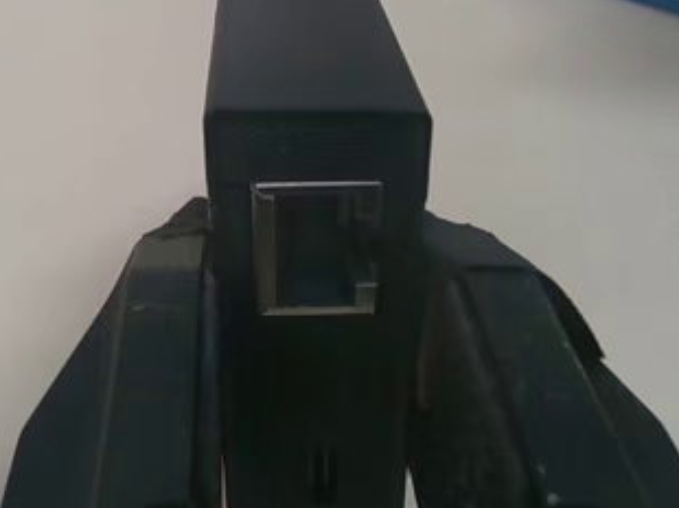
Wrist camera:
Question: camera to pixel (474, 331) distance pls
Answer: roughly 7.4 cm

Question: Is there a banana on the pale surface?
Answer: No, there is no banana in view.

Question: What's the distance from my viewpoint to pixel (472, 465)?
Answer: roughly 7.3 cm

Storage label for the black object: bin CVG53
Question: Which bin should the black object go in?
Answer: It should go in bin CVG53.

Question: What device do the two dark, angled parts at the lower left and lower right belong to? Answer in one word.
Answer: Gripper

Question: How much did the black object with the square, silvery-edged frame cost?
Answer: The photo doesn't show what it cost, so I can't tell.

